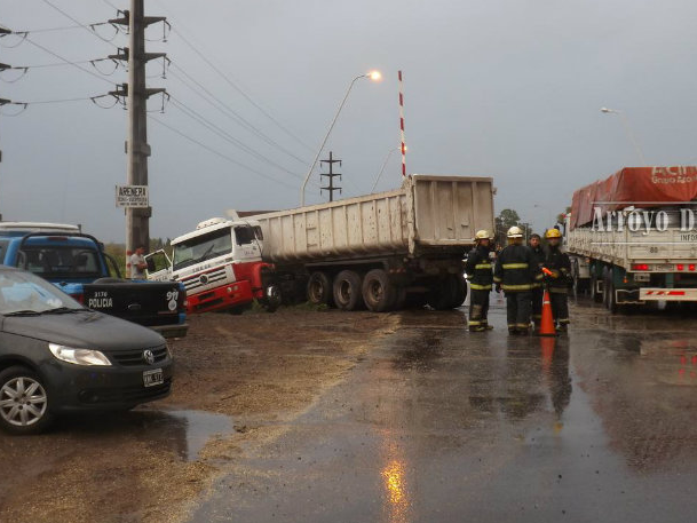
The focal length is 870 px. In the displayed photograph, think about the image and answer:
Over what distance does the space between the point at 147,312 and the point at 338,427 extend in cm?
406

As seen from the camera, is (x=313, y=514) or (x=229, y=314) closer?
(x=313, y=514)

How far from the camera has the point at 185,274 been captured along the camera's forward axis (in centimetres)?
2031

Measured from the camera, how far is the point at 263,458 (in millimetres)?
6240

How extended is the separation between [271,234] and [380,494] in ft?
57.3

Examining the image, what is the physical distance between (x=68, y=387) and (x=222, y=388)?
2731mm

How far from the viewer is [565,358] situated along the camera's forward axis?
37.9 ft

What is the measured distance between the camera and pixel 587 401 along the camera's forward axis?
8.45 metres

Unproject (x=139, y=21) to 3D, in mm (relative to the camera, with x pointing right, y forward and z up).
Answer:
(-5028, 20708, 5769)

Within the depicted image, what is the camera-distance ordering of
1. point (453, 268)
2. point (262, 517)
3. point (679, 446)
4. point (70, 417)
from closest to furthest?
point (262, 517)
point (679, 446)
point (70, 417)
point (453, 268)

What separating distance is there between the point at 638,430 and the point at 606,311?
42.8 feet

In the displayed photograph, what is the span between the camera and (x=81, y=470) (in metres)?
5.92

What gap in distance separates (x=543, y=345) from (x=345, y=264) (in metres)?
8.53

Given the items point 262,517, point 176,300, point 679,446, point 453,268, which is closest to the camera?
point 262,517

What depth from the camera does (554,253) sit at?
14717 millimetres

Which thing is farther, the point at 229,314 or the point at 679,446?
the point at 229,314

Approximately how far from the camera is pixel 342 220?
66.9ft

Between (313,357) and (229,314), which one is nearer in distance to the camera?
(313,357)

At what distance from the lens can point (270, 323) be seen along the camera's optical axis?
17684 millimetres

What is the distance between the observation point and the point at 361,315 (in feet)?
63.8

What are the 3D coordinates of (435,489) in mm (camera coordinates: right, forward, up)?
(541, 5415, -1418)

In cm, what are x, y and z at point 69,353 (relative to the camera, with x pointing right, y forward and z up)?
(-226, 696, -74)

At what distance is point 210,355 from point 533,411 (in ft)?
18.9
